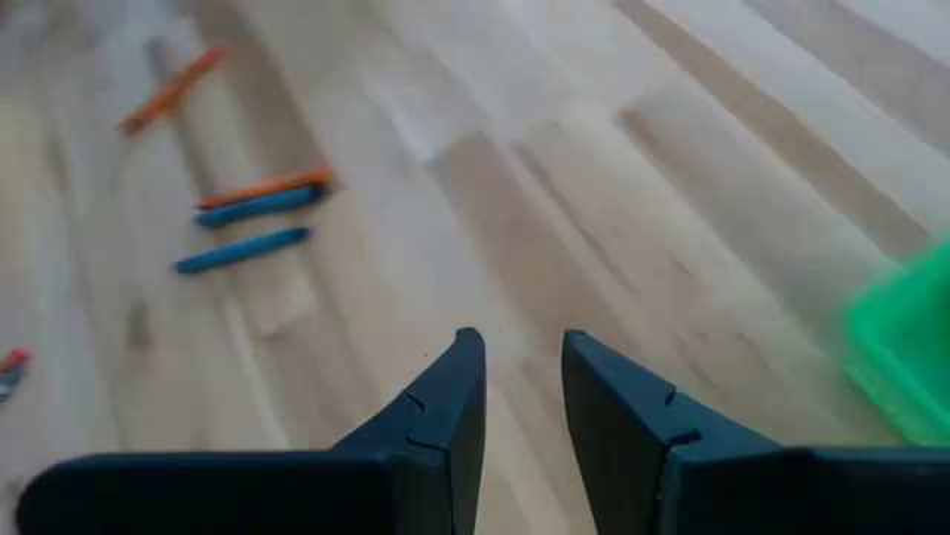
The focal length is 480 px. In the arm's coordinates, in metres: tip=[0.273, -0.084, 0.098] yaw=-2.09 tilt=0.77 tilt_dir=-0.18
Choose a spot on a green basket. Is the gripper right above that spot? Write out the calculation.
Green basket: at (898, 318)
Going straight down, the gripper lands at: (585, 395)
Error right in the image ~ 0.118 m
Error up in the image ~ 0.025 m
Image right, in the arm's axes = (cos(yaw), sin(yaw)) = (cos(-2.09), sin(-2.09)) = (-0.496, -0.868)
Image up, in the arm's axes = (-sin(yaw), cos(yaw)) = (0.868, -0.496)
Move = error right * image right + error up * image up = 0.118 * (-0.496, -0.868) + 0.025 * (0.868, -0.496) = (-0.037, -0.115) m
Goal = tip + move = (0.273, -0.084) + (-0.037, -0.115) = (0.236, -0.199) m
Distance to move = sqrt((-0.037)**2 + (-0.115)**2) = 0.121 m
Lined up (within 0.02 m)? 0.121 >= 0.02, so no
